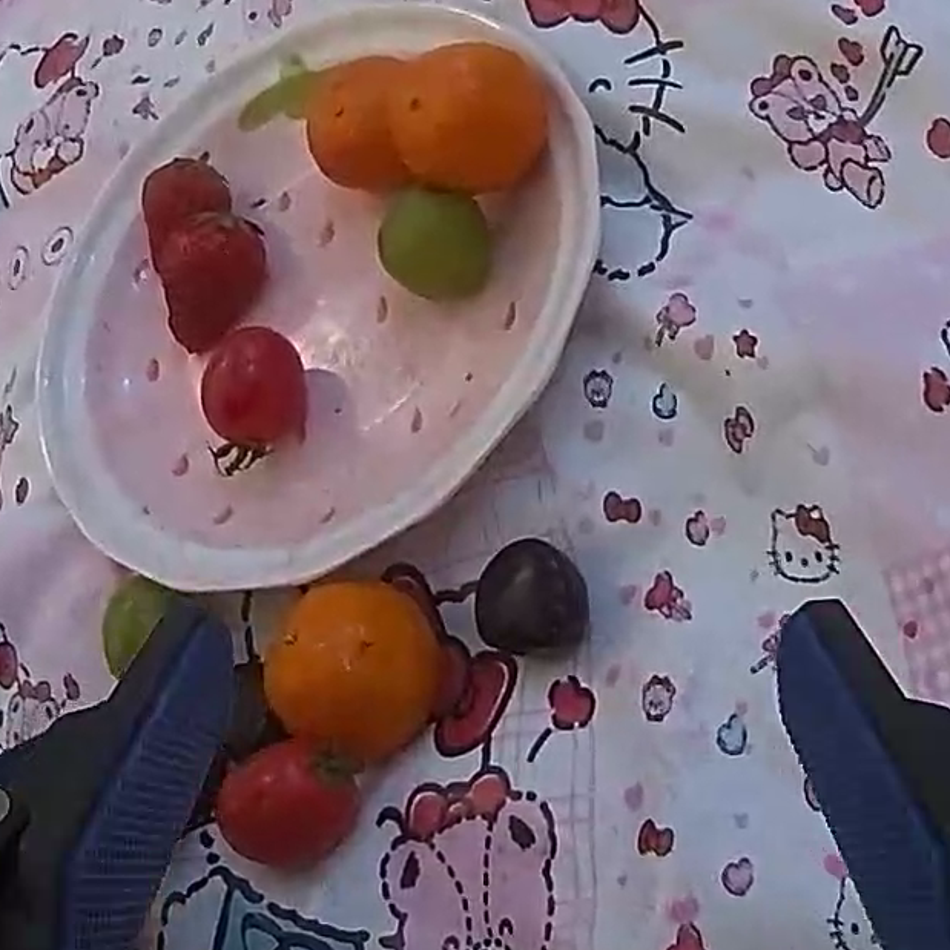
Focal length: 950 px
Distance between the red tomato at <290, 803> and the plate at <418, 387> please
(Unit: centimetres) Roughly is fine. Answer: Estimated: 12 cm.
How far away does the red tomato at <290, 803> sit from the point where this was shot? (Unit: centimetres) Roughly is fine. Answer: Maybe 19 cm.
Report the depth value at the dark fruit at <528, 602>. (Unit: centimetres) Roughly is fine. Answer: The depth is 21 cm.
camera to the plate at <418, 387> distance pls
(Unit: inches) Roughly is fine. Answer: Estimated at 11 in.
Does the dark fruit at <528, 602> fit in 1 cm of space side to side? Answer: no
